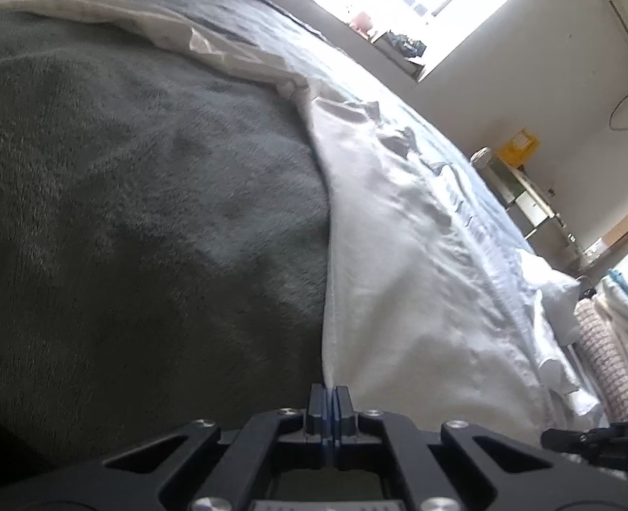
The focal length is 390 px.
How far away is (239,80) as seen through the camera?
36.2 cm

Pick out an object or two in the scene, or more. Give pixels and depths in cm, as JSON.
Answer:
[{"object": "shirt", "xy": [401, 271], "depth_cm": 26.8}, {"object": "blanket", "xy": [90, 182], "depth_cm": 15.1}]

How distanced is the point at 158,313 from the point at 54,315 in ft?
0.130

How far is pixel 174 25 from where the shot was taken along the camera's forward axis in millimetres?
305

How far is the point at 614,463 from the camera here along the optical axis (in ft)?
0.767

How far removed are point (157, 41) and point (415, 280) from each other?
309 millimetres

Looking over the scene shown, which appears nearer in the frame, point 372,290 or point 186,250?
point 186,250

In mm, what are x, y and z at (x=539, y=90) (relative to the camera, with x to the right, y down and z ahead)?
(1494, -1170, 2137)

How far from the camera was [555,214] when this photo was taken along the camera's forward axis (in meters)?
1.860

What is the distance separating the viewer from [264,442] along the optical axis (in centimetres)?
7.7

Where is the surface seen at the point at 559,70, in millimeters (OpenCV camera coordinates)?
(1639, -1323, 2044)

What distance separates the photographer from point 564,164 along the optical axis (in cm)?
237.0

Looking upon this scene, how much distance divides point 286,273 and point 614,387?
25.04 inches

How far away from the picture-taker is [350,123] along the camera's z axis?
1.766ft

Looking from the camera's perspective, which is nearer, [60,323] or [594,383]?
[60,323]

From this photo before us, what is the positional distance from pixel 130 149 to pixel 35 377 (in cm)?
13.1

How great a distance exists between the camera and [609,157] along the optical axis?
2.051 meters

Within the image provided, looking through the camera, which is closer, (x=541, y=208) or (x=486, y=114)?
(x=541, y=208)
